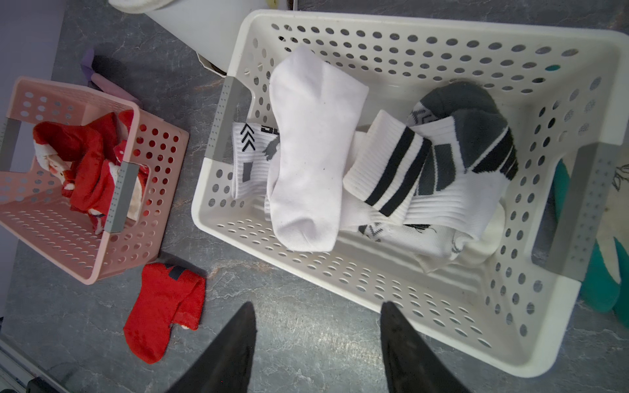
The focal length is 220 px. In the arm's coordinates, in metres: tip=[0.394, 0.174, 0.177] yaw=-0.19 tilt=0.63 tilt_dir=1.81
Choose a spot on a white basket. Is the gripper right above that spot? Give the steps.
White basket: pixel (374, 290)
Going straight down, the gripper lands at: (357, 257)
Error right in the picture ≈ 0.019 m
Error up in the picture ≈ -0.017 m
Picture right, in the arm's axes = (cos(yaw), sin(yaw)) = (cos(-0.19), sin(-0.19)) = (0.982, -0.189)
Picture up, in the arm's axes = (-sin(yaw), cos(yaw)) = (0.189, 0.982)
Move = error right × picture right + error up × picture up = 0.019 × (0.982, -0.189) + (-0.017) × (0.189, 0.982) = (0.015, -0.020) m
Goal = tip + move = (0.394, 0.174) + (0.015, -0.020) = (0.409, 0.154) m
Distance to move = √(0.015² + (-0.020)²) = 0.025 m
Lined up (within 0.02 m)? 0.025 ≥ 0.02, so no
